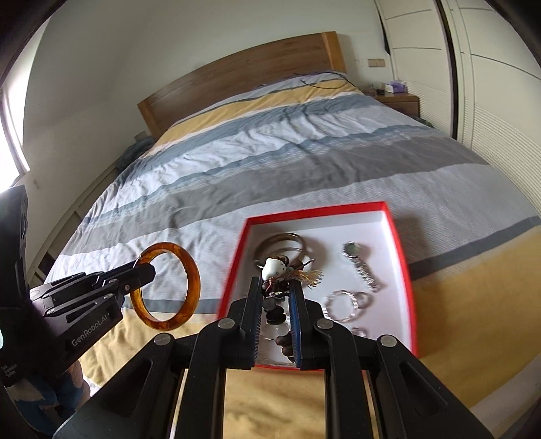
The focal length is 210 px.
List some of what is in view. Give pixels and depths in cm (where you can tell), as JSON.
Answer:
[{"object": "small white charm", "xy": [272, 267], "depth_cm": 11.3}, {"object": "wooden headboard", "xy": [243, 84], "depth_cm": 137.7}, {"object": "small watch", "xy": [360, 265], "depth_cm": 24.1}, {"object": "yellowish tassel", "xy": [308, 277]}]

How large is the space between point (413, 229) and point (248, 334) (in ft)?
0.88

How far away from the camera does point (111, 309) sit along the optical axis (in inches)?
3.37

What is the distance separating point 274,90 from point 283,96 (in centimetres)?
12.4

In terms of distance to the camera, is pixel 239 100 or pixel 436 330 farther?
pixel 239 100

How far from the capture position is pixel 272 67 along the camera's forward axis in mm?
1280

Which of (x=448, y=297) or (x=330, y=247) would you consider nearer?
(x=448, y=297)

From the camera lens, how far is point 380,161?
0.38 m

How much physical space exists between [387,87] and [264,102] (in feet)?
3.40

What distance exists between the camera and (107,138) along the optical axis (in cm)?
143.8

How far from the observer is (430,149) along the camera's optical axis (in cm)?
35.8

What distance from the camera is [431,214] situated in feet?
0.81

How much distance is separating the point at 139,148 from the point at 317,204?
199.4 cm

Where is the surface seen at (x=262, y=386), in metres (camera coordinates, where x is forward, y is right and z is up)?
(0.170, -0.013, -0.160)

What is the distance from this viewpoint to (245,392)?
168 millimetres

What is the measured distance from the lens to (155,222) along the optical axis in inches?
18.52

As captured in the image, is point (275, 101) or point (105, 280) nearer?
point (105, 280)

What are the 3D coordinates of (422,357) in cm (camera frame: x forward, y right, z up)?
(13.9, 14.6, -12.6)
